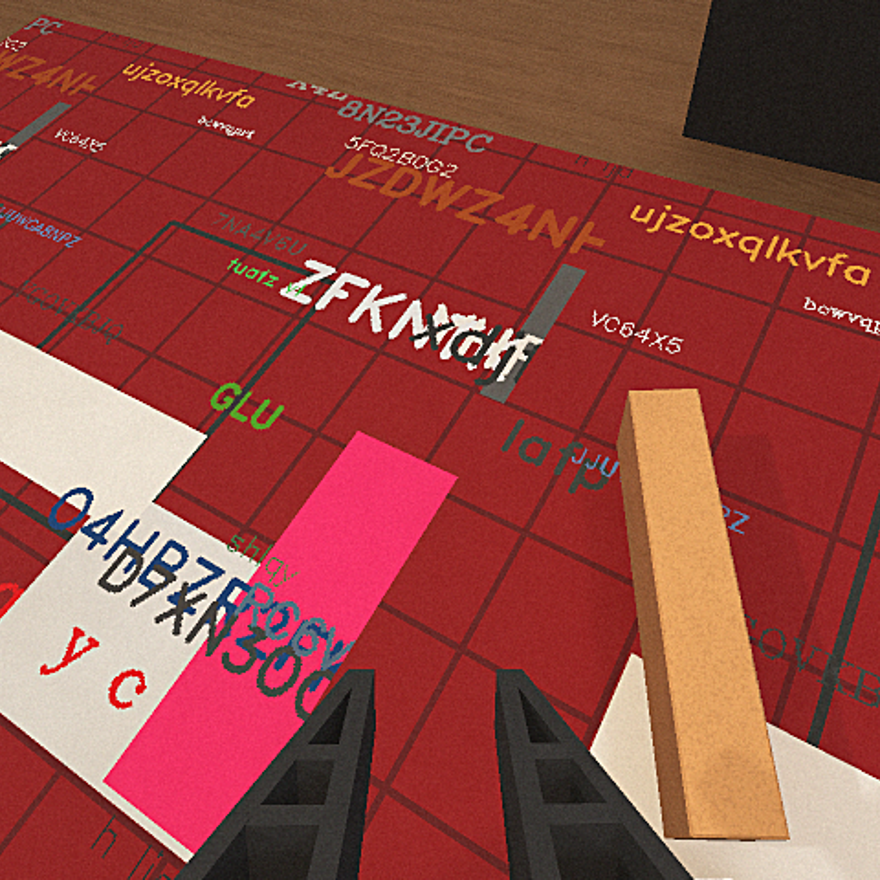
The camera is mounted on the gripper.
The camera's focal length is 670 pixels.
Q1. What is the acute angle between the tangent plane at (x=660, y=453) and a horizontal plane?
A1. 0 degrees

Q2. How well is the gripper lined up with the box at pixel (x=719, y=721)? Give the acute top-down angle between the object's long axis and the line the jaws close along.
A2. 88 degrees

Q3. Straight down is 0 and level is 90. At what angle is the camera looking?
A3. 32 degrees

